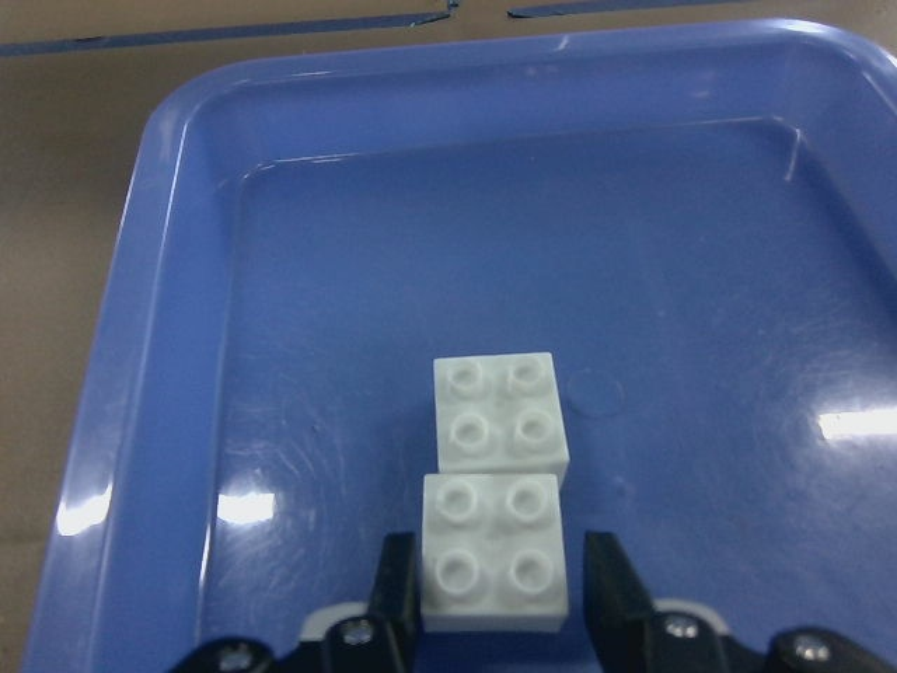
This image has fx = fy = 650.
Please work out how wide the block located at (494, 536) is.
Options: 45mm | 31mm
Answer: 31mm
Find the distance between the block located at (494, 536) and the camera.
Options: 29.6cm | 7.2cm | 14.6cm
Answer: 14.6cm
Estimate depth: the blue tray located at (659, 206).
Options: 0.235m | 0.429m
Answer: 0.235m
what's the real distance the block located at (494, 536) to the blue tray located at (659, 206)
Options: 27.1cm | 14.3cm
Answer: 14.3cm
